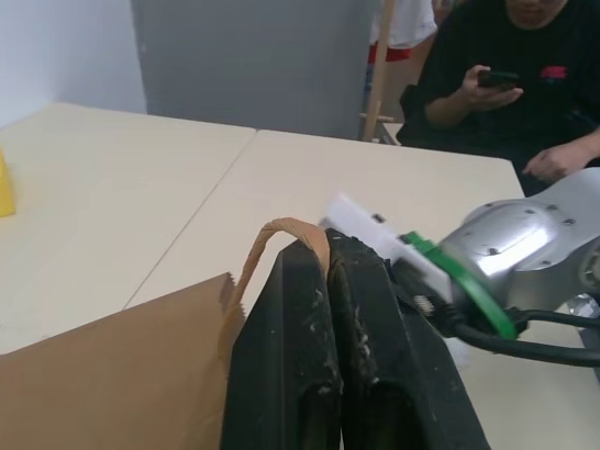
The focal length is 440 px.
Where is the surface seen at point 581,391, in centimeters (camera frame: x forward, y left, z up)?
(33.0, -21.0, -12.5)

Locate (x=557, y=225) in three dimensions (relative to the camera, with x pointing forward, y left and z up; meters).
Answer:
(0.229, -0.134, 0.000)

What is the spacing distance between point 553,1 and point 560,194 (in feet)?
2.747

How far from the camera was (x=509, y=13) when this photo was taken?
0.919 metres

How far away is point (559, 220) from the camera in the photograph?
232 mm

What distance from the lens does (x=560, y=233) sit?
226 millimetres

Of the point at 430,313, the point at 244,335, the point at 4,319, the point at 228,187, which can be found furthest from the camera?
the point at 228,187

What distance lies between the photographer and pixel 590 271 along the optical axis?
0.222 meters

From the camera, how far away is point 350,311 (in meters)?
0.066

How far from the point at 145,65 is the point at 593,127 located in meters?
1.022

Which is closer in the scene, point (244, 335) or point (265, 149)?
point (244, 335)

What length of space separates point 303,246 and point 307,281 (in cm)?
1.4

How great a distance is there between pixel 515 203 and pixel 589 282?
54 mm

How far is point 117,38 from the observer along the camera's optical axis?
2.934 feet

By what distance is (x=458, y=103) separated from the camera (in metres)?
0.964

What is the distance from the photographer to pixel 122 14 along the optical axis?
89.2 centimetres

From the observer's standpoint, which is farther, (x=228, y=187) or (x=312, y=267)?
(x=228, y=187)

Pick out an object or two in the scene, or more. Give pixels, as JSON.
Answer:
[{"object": "twine handle", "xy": [279, 238]}]
